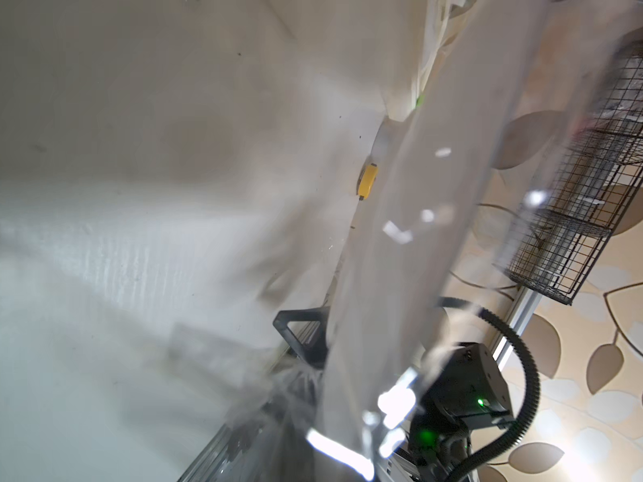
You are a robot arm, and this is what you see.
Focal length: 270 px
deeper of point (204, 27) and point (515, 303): point (515, 303)
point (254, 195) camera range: 19 cm
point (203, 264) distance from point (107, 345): 6 cm
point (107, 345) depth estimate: 12 cm
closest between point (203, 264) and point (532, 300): point (203, 264)
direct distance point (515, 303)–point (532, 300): 3 cm
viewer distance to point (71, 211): 9 cm
